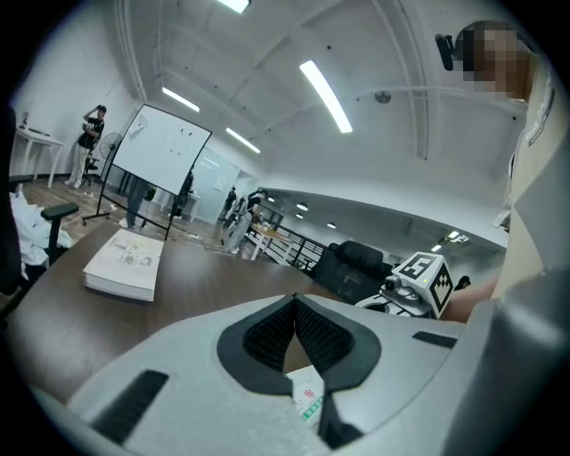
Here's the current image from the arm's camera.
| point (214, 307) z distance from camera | 0.31 metres |
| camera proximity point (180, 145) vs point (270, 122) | point (180, 145) |
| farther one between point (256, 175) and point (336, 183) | point (256, 175) |
